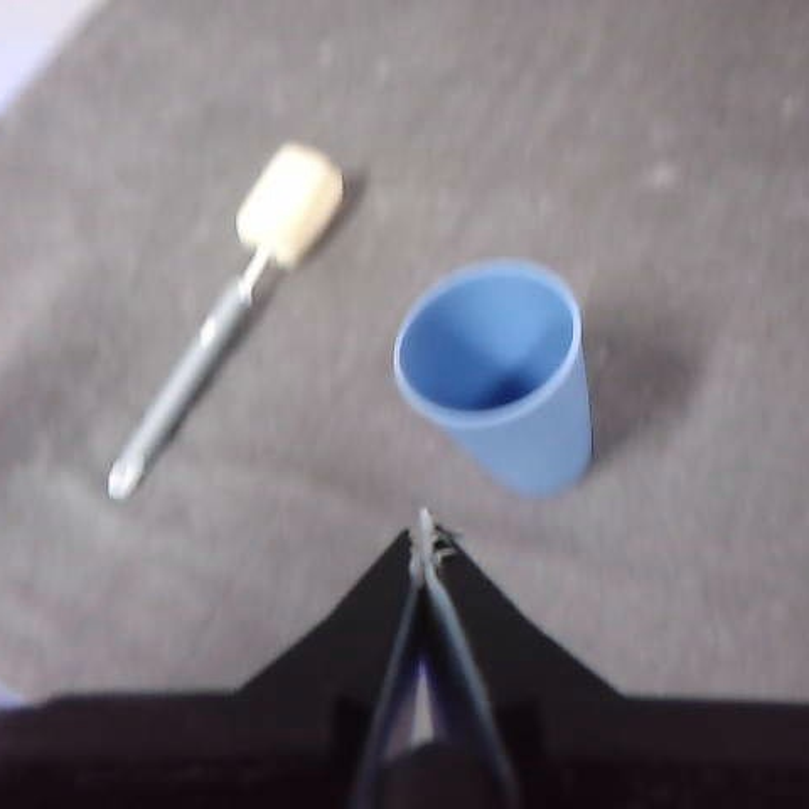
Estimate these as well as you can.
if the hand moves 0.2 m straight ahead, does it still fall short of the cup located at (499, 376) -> Yes.
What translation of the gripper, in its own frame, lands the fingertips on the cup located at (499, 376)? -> 0.039 m right; 0.056 m down; 0.252 m forward.
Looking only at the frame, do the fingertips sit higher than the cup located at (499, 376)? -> No.
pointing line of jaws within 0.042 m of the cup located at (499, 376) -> No.
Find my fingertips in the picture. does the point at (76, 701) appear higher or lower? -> Lower.
